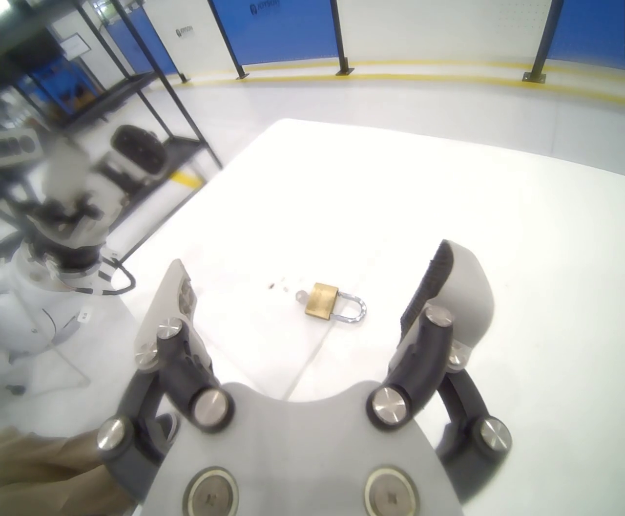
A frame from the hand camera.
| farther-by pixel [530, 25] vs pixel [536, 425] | 1042 millimeters |
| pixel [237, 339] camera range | 325 millimeters |
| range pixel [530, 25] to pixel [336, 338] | 2185 millimeters |
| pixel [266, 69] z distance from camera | 2680 millimeters |
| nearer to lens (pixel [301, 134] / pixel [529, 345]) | pixel [529, 345] |
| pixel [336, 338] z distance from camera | 293 millimeters |
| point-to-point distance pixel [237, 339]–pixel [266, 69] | 3271 millimeters |
